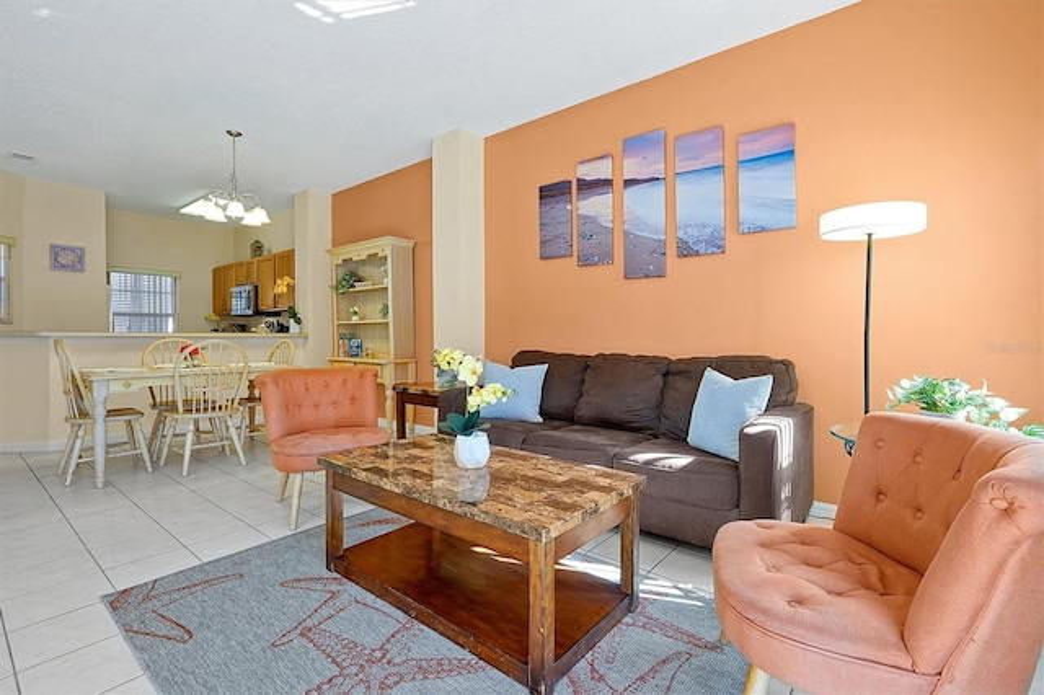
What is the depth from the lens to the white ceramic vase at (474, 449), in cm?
196.8
